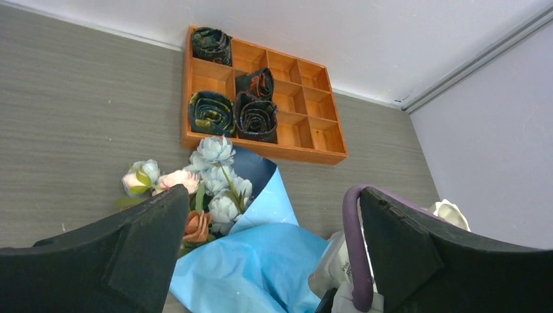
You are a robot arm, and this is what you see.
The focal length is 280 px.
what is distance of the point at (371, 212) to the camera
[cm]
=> Around 12.7 centimetres.
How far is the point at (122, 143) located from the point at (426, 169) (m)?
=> Around 0.778 metres.
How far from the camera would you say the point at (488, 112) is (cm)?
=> Around 72.7 centimetres.
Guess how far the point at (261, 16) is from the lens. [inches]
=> Around 22.5 inches.
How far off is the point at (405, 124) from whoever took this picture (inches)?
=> Around 34.4 inches.
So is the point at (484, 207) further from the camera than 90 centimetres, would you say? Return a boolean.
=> False
